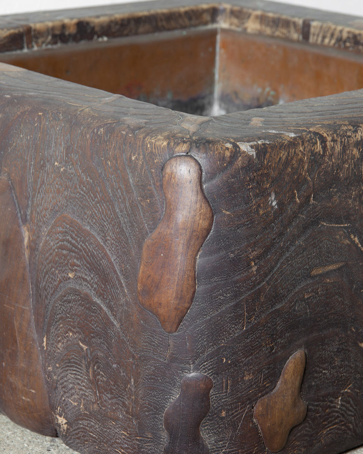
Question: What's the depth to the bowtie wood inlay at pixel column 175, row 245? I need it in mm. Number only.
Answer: 731

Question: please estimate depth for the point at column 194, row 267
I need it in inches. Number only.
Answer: 28.9

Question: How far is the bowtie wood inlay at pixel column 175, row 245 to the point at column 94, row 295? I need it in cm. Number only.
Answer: 9.7

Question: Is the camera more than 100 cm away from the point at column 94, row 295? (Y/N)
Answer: N

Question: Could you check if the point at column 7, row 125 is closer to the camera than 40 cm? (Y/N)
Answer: N

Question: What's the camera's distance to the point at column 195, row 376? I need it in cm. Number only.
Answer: 75.8

